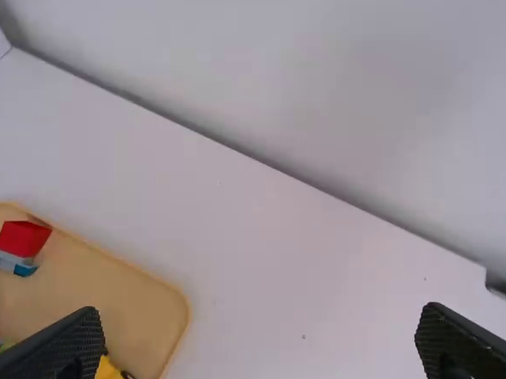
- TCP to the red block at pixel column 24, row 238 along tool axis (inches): 8.7
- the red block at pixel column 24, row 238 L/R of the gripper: left
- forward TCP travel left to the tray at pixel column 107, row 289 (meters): 0.211
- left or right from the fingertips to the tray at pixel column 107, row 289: left
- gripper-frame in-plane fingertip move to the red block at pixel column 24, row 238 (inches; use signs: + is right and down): [-9.6, 4.4]
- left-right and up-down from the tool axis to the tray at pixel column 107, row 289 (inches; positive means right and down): [-6.5, 6.7]
